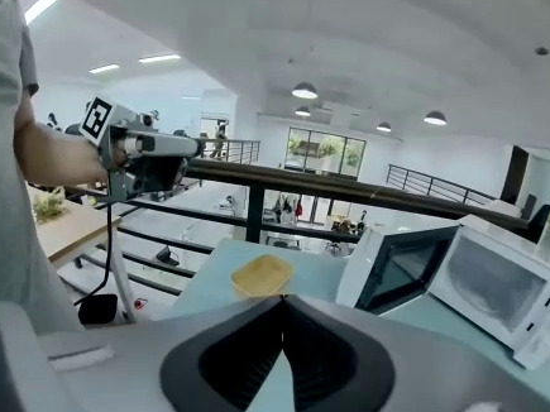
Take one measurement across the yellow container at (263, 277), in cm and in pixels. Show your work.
Physical size ≈ 17.3 cm
Edges: (232, 282), (294, 270)
Apparent size = sqrt((294 - 232)^2 + (282 - 270)^2) = 63 px
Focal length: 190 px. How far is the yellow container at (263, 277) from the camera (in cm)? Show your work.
Distance = focal length * physical size / apparent size = 190 * 17.3 / 63 = 52.2 cm
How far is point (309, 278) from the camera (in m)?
0.563
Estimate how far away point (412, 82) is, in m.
4.136
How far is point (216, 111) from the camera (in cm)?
516.4
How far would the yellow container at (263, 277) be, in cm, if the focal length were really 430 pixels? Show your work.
Distance = focal length * physical size / apparent size = 430 * 17.3 / 63 = 118.1 cm
